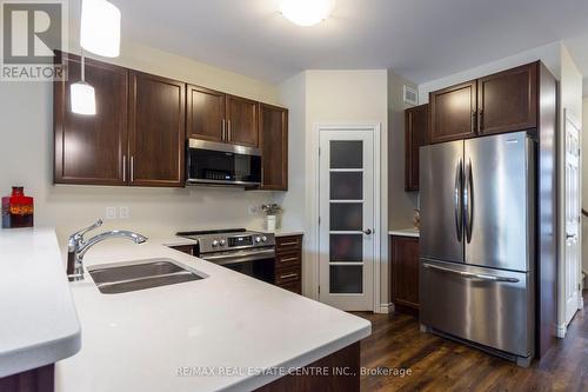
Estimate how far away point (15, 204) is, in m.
2.205
